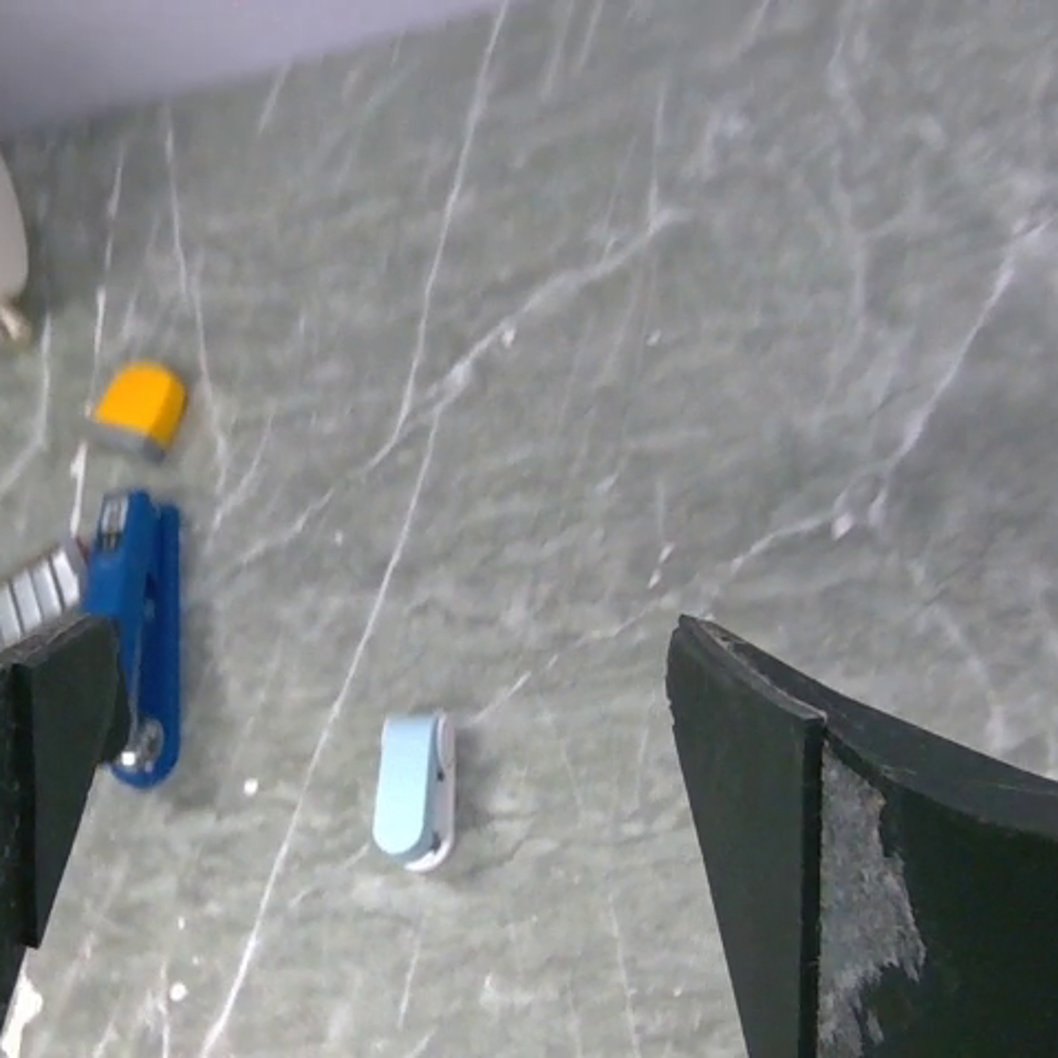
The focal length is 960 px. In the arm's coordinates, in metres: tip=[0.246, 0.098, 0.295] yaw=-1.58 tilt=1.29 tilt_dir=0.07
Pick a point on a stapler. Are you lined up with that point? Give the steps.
Stapler: at (417, 737)
Where the gripper would land if lowered vertically: (598, 831)
Error right in the picture: about -0.071 m
Error up in the picture: about 0.038 m
Picture right, in the arm's axes = (cos(yaw), sin(yaw)) = (cos(-1.58), sin(-1.58)) = (-0.009, -1.000)
Picture up, in the arm's axes = (-sin(yaw), cos(yaw)) = (1.000, -0.009)
Move = error right * picture right + error up * picture up = -0.071 * (-0.009, -1.000) + 0.038 * (1.000, -0.009) = (0.039, 0.071) m
Target = tip + move = (0.246, 0.098) + (0.039, 0.071) = (0.285, 0.169) m
Distance to move = sqrt(0.039^2 + 0.071^2) = 0.081 m
Lined up (within 0.02 m)? 0.081 >= 0.02, so no
